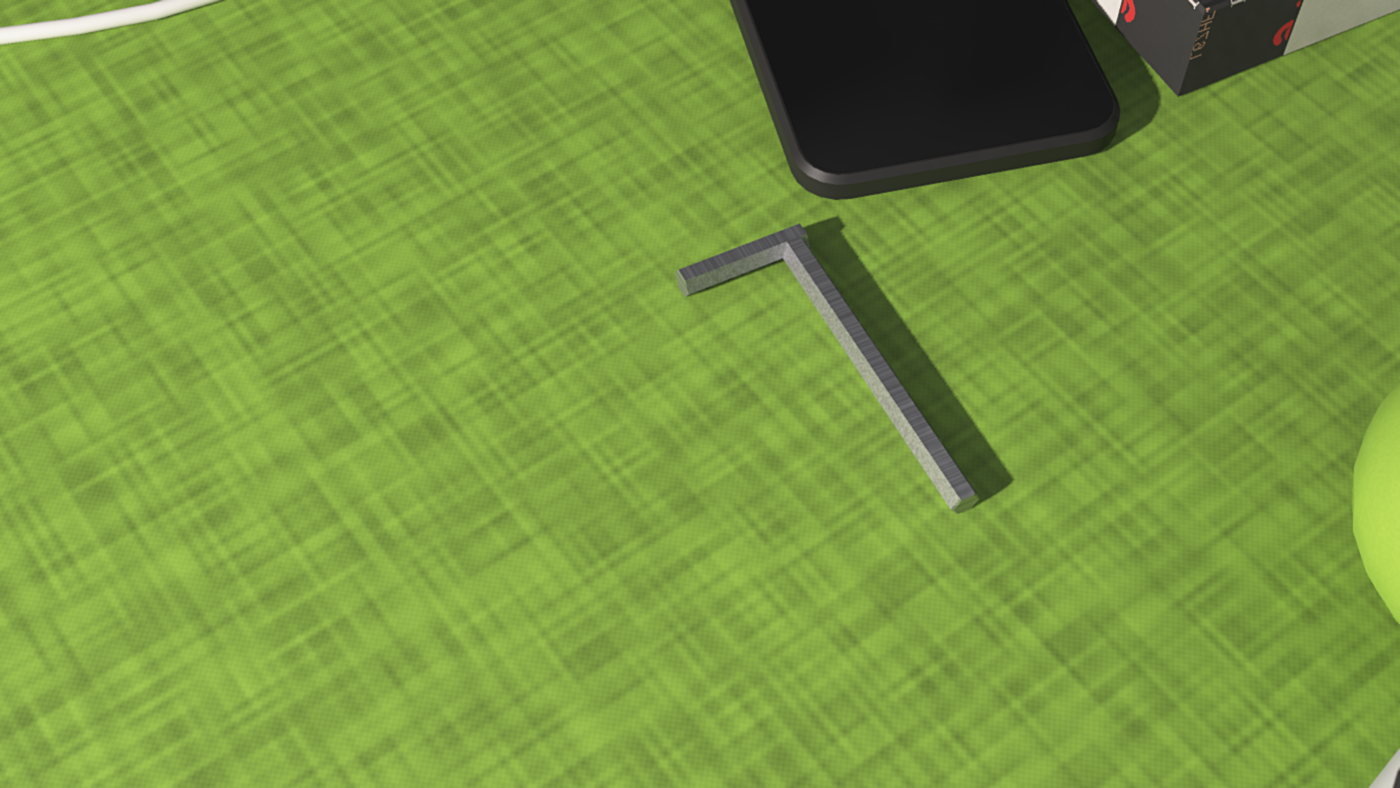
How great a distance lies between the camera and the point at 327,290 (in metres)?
0.385

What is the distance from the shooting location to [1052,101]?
0.407 m

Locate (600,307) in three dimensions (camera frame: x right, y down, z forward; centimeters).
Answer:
(-2.1, -1.8, 38.3)

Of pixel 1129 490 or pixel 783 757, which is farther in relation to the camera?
pixel 1129 490

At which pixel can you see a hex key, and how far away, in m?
(851, 342), 0.372 m

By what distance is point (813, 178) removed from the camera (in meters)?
0.396

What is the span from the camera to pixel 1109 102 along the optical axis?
407 mm

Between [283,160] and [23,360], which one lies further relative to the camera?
[283,160]

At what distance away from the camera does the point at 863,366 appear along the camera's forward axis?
1.212 ft

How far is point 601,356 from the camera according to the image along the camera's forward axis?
37.6 cm

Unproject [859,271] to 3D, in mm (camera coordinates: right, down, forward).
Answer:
(34, -26, 389)

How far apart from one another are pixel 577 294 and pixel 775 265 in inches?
1.69

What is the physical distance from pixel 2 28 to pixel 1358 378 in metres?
0.313

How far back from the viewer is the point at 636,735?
0.328 m

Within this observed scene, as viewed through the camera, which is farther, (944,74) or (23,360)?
(944,74)

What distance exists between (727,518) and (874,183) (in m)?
0.088

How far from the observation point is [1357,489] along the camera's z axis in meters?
0.325

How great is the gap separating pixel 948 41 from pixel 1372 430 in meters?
0.143
